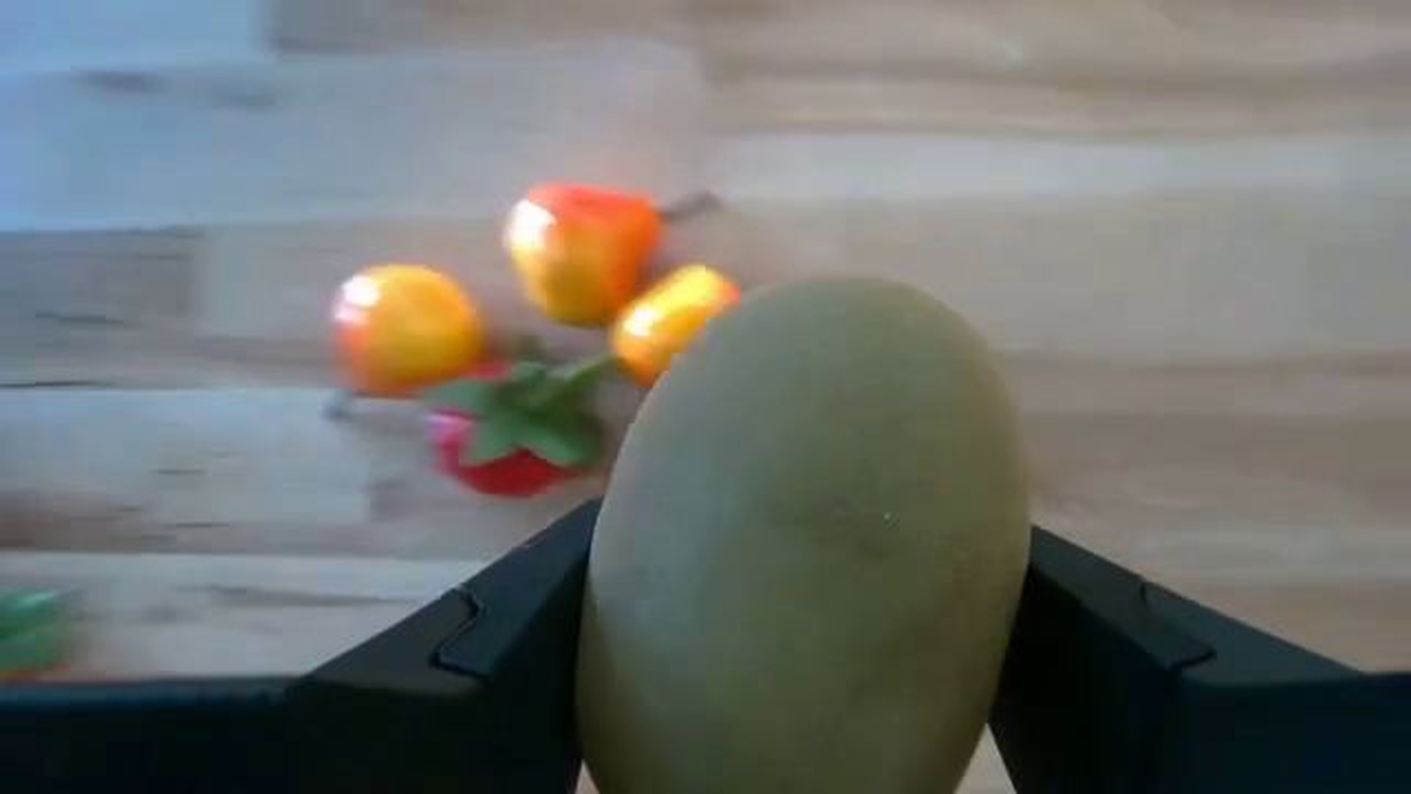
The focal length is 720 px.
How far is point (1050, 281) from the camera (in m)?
0.167
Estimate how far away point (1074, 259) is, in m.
0.167
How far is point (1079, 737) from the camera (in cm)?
7.0
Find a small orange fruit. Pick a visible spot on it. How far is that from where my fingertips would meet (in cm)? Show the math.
Where the fingertips would meet: at (790, 521), depth ≈ 10.9 cm
Small orange fruit: at (408, 327), depth ≈ 15.8 cm
Forward = object depth - fingertip depth = 15.8 - 10.9 = 4.9 cm
Right of the fingertips ≈ -8.0 cm
Down from the fingertips ≈ -3.4 cm
Distance = √(forward² + right² + down²) = √(4.9² + (-8.0)² + (-3.4)²) = 10.0 cm
